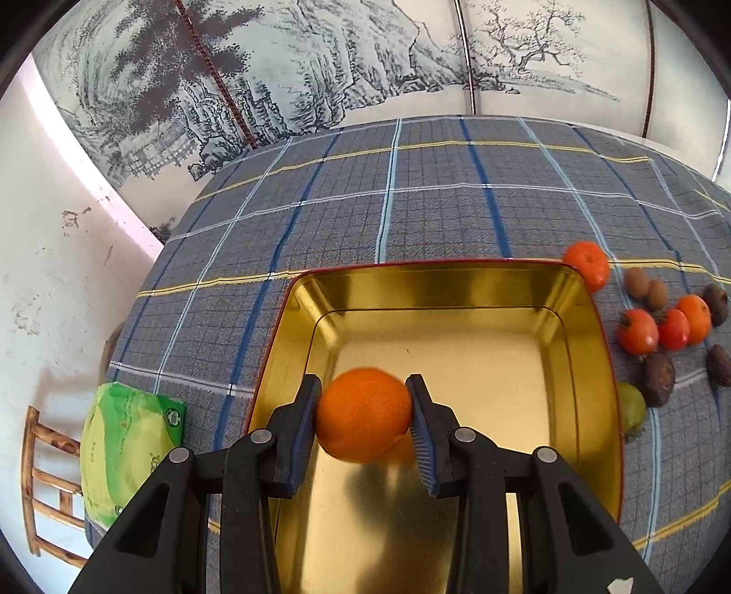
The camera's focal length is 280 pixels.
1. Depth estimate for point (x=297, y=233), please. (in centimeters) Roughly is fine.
Around 28 cm.
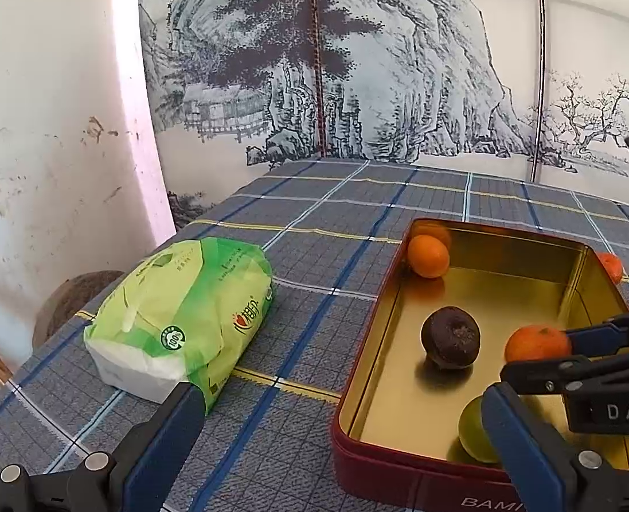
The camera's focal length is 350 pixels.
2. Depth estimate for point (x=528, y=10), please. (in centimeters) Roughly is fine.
Around 51 cm.
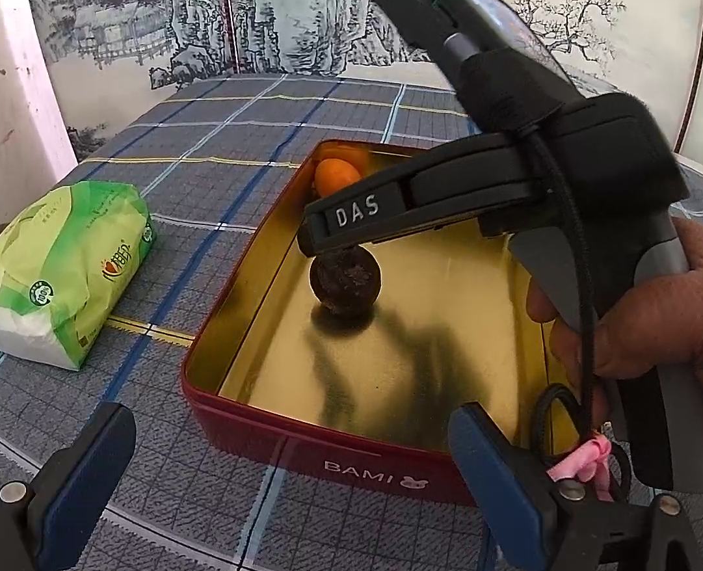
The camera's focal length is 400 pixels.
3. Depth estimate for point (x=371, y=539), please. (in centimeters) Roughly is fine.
Around 15 cm.
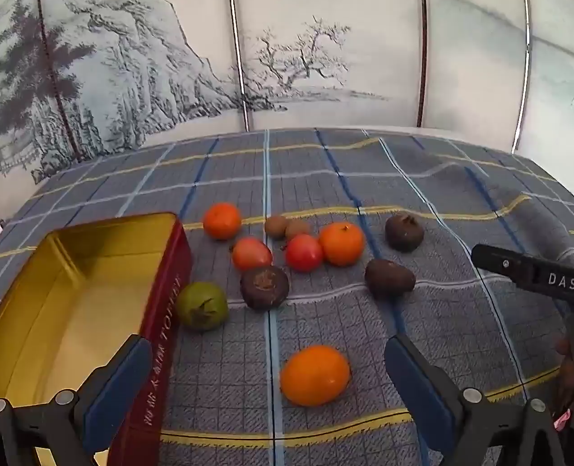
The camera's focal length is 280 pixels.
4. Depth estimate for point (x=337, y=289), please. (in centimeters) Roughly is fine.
Around 22 cm.
